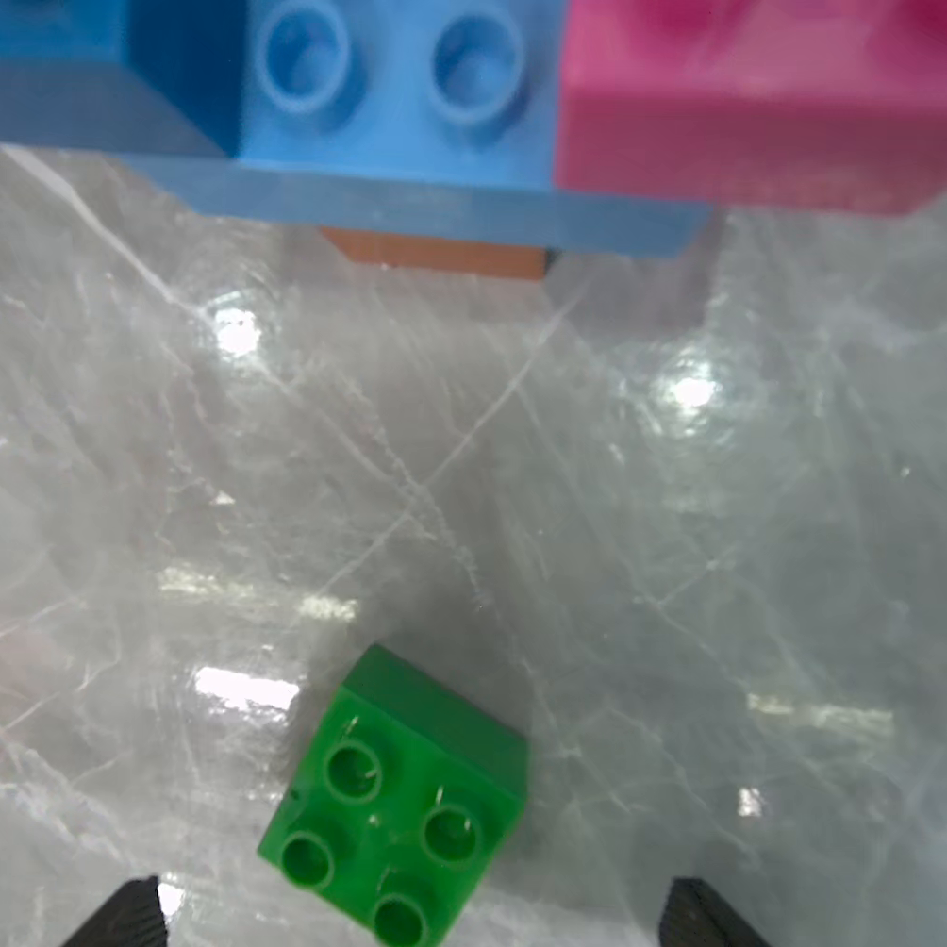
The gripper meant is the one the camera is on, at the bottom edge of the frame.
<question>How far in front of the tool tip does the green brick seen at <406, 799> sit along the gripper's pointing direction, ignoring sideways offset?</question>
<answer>0.007 m</answer>
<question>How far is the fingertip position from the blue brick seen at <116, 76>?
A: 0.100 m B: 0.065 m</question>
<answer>A: 0.100 m</answer>
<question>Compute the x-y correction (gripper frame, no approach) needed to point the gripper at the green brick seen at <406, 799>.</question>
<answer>left by 0.002 m and up by 0.015 m</answer>
